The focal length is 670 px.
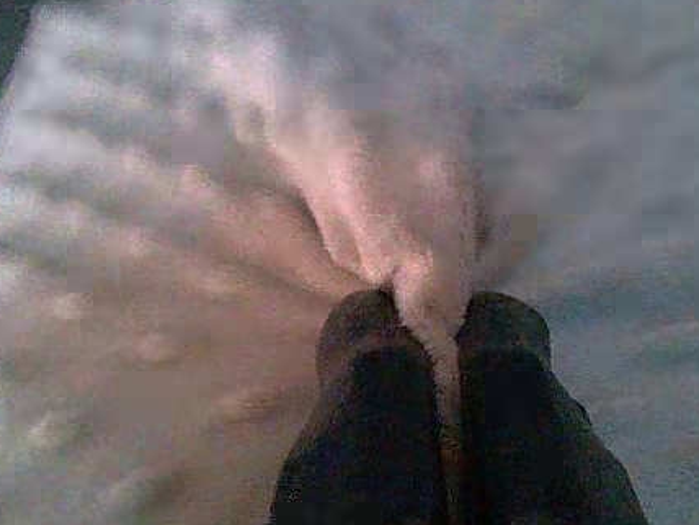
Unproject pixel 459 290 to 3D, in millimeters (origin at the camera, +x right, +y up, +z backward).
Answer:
(15, -4, -88)

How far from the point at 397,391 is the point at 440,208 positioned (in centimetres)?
3.8

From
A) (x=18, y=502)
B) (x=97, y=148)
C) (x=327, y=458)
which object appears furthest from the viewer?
(x=97, y=148)

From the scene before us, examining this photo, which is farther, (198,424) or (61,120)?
(61,120)

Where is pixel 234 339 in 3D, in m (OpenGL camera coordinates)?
(-0.017, -0.012, -0.100)

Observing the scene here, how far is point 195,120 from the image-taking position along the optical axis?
0.131 metres

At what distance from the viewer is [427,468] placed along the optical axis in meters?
0.061

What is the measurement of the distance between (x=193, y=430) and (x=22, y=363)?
0.033 m

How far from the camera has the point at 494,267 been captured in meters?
0.114

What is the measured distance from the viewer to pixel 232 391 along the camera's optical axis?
93mm

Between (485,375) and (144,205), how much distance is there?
7.7 centimetres

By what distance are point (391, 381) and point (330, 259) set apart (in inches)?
1.56

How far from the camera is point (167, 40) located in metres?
0.145

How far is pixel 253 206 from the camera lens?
4.52 inches

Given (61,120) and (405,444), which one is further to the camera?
(61,120)

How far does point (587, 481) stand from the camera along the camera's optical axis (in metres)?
0.059

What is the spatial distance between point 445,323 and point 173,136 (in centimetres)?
7.3

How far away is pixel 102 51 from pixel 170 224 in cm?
5.3

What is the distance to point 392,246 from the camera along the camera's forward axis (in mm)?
93

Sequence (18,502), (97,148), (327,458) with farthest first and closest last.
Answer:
(97,148), (18,502), (327,458)

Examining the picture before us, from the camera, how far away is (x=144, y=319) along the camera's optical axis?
10.7 centimetres

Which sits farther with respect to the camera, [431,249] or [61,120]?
[61,120]

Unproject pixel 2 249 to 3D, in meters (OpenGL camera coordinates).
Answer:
(-0.061, 0.002, -0.121)
